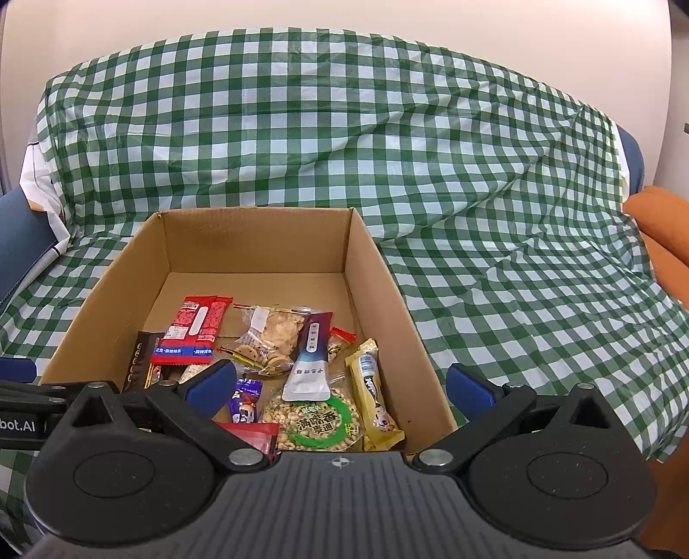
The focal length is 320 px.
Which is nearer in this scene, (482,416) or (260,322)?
(482,416)

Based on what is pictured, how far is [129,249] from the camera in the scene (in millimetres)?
309

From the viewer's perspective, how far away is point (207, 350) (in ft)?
0.97

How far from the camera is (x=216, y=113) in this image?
0.56 meters

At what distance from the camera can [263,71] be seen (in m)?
0.54

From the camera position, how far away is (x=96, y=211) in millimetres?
557

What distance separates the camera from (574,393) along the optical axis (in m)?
0.07

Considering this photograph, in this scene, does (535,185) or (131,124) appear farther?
(535,185)

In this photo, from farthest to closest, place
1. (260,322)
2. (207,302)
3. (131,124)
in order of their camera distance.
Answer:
(131,124), (207,302), (260,322)

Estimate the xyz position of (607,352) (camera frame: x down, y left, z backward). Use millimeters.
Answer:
(109, -451, -399)

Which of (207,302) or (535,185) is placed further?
(535,185)

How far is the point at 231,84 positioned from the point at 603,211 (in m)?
1.12

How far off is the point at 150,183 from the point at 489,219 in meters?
0.76

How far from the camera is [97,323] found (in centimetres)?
24.1

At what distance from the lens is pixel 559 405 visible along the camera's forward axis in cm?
7.3

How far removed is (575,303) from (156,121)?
933mm

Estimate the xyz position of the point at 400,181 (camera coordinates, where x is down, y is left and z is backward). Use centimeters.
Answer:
(-22.4, -12.4, -64.1)

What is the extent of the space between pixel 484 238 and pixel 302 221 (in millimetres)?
450

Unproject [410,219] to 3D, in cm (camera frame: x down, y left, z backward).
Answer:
(-13.1, -12.9, -58.4)

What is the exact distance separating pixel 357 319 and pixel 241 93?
0.51m

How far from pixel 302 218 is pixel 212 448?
0.39 m

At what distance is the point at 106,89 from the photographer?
0.47 m

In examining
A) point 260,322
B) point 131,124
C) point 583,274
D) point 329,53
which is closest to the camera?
point 260,322
